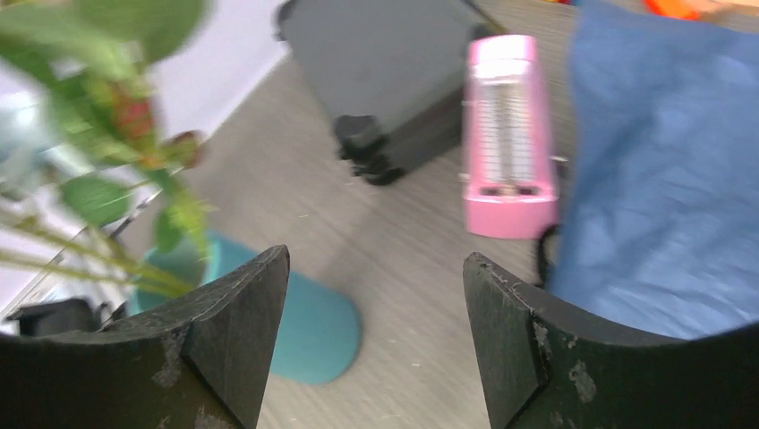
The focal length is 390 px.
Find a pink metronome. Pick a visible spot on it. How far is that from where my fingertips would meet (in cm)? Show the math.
Where the fingertips would meet: at (373, 259), depth ≈ 14.9 cm
Pink metronome: at (509, 176), depth ≈ 34.8 cm
Forward = object depth − fingertip depth = 34.8 − 14.9 = 19.9 cm
Right of the fingertips ≈ 11.8 cm
Down from the fingertips ≈ -5.2 cm
Straight-line distance = √(forward² + right² + down²) = √(19.9² + 11.8² + (-5.2)²) = 23.7 cm
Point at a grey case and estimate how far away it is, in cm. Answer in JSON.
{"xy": [378, 49], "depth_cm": 45.6}
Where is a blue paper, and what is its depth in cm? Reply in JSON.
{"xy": [657, 267], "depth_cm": 33.7}
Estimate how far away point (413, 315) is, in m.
0.406
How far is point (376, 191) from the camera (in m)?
0.492
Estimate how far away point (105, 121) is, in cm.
17.3
